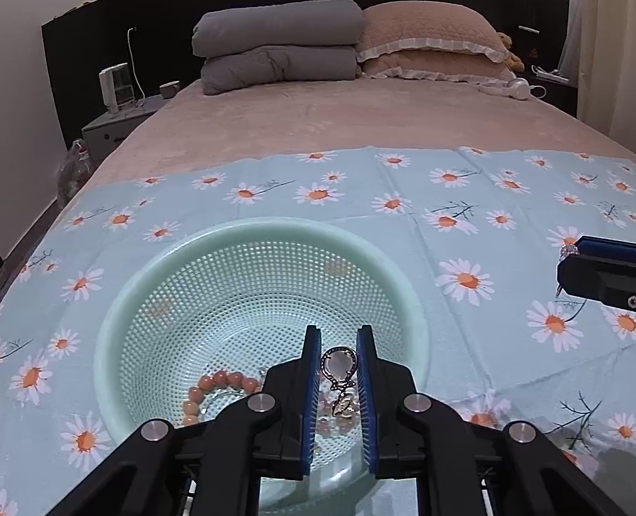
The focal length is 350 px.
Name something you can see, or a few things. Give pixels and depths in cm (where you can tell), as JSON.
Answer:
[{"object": "sparkly crystal ring", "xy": [569, 251]}, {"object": "beige bed", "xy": [337, 116], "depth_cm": 78.1}, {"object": "pink pillow", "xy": [427, 37], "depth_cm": 112.1}, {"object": "orange bead bracelet", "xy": [206, 387]}, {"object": "round silver pendant", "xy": [339, 366]}, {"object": "mint green mesh basket", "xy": [169, 273]}]

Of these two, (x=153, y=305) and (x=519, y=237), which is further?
(x=519, y=237)

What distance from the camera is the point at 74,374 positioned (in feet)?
0.809

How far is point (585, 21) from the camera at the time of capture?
1.016 meters

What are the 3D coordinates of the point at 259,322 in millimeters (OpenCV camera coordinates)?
(-51, 56, 293)

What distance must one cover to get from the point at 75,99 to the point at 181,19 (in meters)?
0.790

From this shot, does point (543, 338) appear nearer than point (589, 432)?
No

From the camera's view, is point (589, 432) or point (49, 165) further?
point (49, 165)

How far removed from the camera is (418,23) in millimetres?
1112

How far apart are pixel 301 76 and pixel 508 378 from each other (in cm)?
125.0

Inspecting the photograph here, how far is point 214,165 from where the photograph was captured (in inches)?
23.27

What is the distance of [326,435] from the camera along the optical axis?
21.3 cm

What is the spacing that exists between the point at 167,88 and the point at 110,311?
1519 millimetres

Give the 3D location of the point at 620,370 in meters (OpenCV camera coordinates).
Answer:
(0.275, 0.106, 0.213)

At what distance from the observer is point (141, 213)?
1.555 ft

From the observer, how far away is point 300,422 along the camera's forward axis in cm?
7.7

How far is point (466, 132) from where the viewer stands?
0.678 metres

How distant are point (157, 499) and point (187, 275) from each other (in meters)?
0.225
